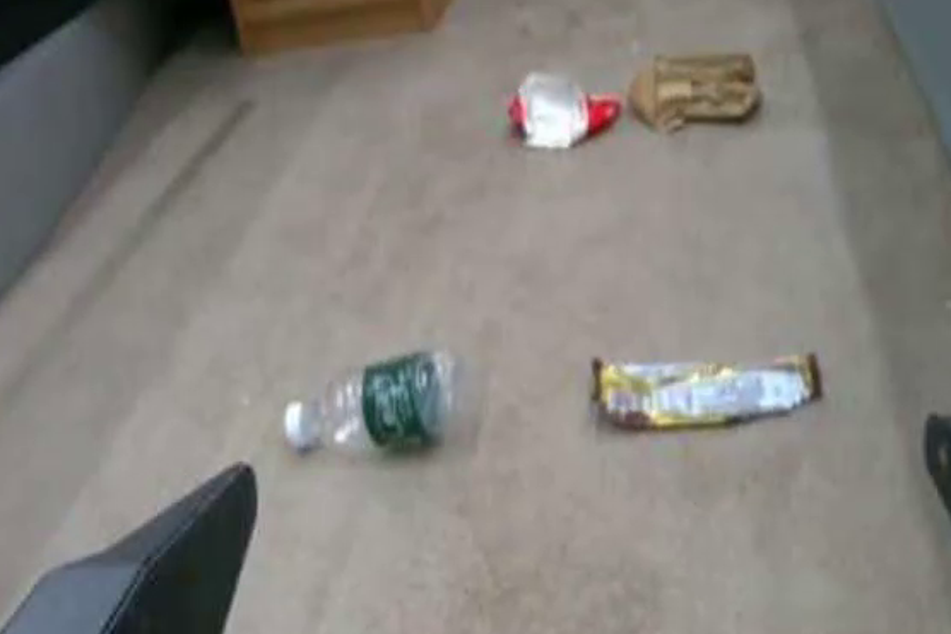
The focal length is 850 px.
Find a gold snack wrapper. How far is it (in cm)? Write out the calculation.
Position in the image: (638, 393)
Edges: (592, 394), (821, 389)
Apparent size = √((821 - 592)² + (394 - 389)²) = 229 px
True size ≈ 20.3 cm
Depth = focal length · true size / apparent size = 850 · 20.3 / 229 = 75.3 cm
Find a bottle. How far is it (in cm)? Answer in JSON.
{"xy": [392, 407], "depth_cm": 74.8}
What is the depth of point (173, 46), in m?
1.843
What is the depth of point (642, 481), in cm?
70.8
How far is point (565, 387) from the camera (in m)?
0.813
